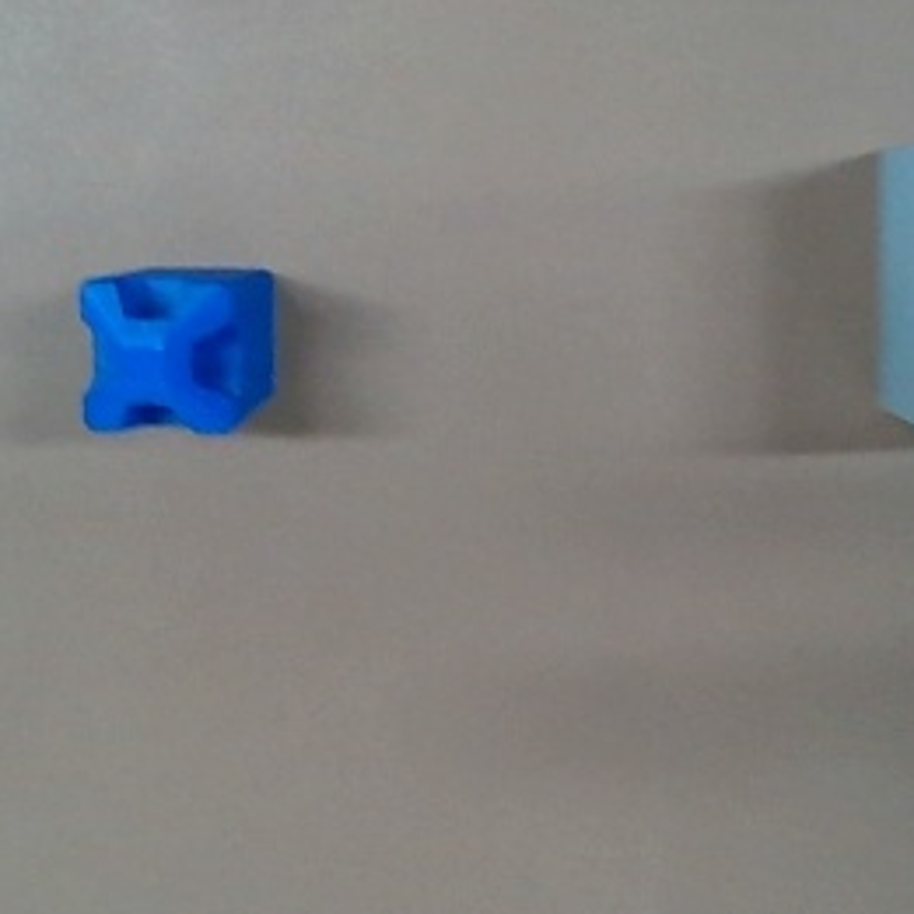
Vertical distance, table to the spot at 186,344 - 8.7 centimeters.
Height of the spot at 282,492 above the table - 0.0 centimeters.
